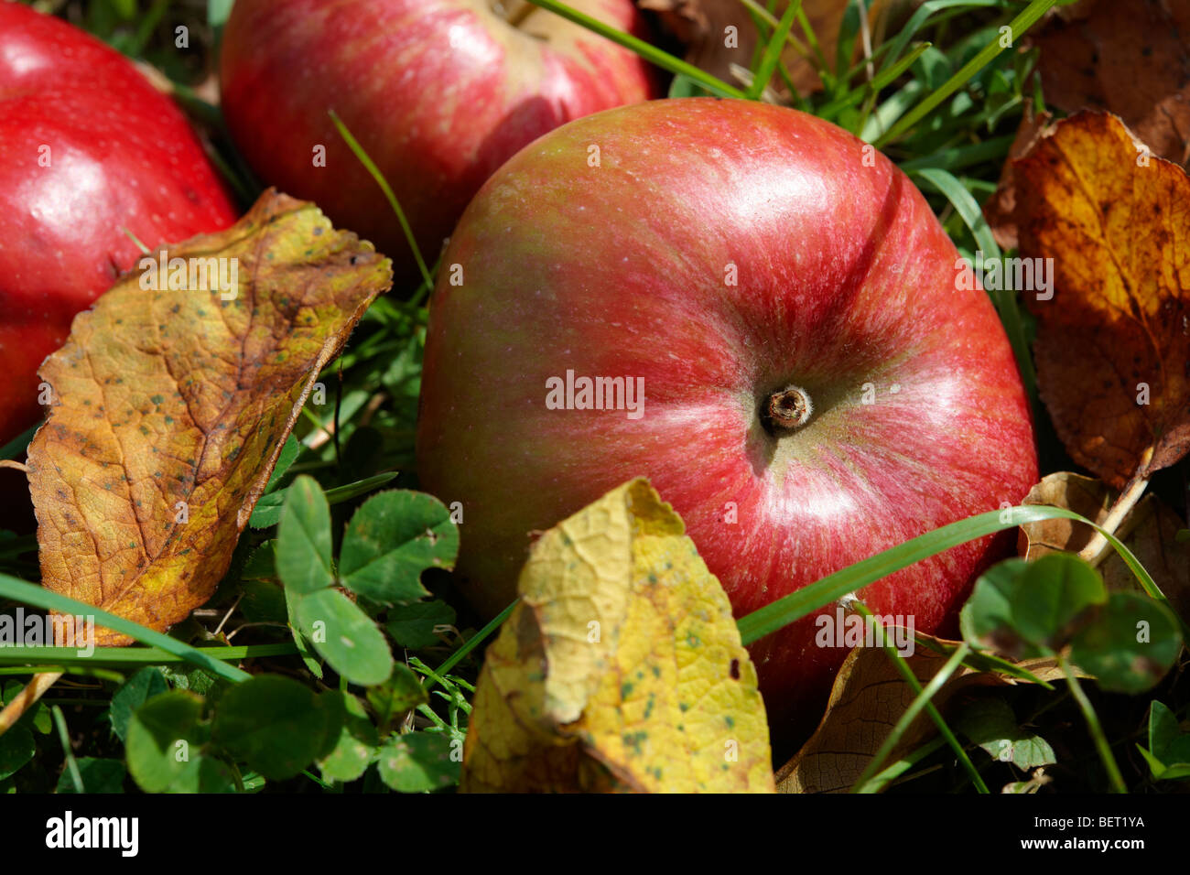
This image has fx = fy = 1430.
(1) For my lab report, what is the width of the large red apple at (722, 361)?
Solution: 7.8 cm
